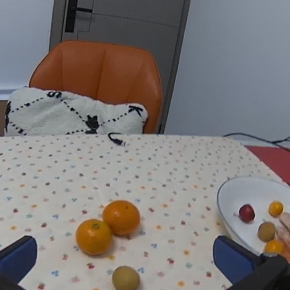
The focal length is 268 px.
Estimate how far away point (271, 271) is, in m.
0.078
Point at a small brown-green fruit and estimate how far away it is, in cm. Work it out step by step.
Position in the image: (126, 280)
Edges: (111, 280), (140, 280)
Apparent span = 140 - 111 = 29 px
Physical span ≈ 2.7 cm
Distance = focal length × physical span / apparent span = 268 × 2.7 / 29 = 25.0 cm
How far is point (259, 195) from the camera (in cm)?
40.0
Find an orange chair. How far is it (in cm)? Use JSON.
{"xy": [101, 78], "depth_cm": 95.9}
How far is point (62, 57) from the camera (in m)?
0.907
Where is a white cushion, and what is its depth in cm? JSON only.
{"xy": [75, 114], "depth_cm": 85.3}
